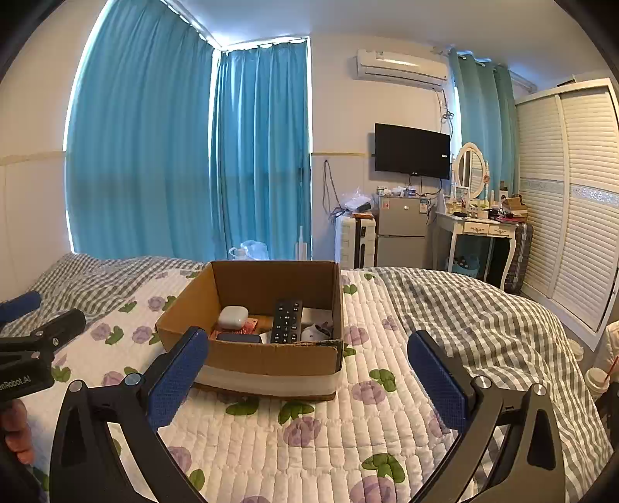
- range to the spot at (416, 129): 6 ft
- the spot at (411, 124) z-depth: 6 ft
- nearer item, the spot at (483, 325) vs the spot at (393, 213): the spot at (483, 325)
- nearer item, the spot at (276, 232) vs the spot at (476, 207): the spot at (476, 207)
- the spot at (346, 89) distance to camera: 6 ft
